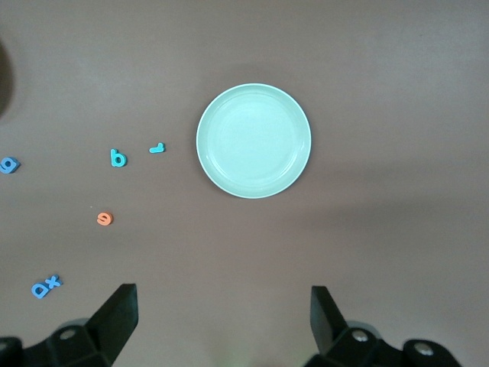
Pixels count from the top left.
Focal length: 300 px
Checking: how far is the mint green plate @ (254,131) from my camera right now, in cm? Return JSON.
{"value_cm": 52.7}
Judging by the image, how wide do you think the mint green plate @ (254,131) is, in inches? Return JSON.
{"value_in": 7.7}
